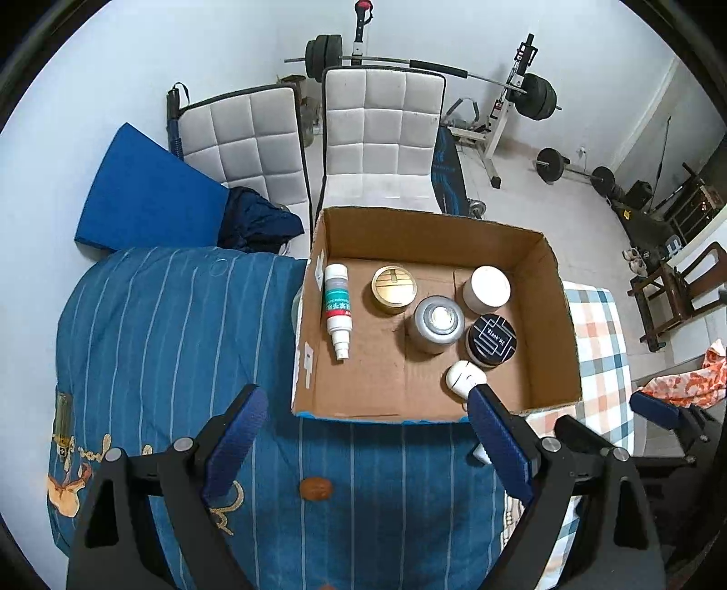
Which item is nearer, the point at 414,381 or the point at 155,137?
the point at 414,381

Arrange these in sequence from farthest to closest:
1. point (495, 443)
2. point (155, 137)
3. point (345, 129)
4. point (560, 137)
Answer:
point (560, 137) > point (345, 129) > point (155, 137) > point (495, 443)

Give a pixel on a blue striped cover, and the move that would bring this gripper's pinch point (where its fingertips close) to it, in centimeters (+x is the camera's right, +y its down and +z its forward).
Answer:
(181, 327), offset (-27.7, -0.2, 22.6)

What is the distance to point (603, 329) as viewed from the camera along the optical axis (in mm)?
413

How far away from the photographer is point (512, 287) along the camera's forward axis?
43.0 cm

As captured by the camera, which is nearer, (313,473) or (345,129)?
(313,473)

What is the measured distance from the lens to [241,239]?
71.9cm

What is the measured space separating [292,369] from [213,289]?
0.178m

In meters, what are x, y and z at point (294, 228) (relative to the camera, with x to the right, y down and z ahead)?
(-0.212, -0.231, 0.800)

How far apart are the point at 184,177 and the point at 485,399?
790mm

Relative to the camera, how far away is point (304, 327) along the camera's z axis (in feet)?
0.951

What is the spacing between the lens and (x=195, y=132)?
576 mm

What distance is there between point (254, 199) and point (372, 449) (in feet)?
2.495

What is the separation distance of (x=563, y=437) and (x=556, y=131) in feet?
8.256

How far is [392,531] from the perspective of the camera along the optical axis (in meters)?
0.278

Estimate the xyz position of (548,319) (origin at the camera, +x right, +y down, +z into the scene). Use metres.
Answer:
(0.264, 0.019, 0.341)

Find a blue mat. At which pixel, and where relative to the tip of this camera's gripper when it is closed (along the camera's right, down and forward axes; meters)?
(145,199), offset (-0.506, -0.279, 0.331)

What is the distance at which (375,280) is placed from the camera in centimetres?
38.5

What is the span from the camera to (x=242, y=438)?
0.278 ft
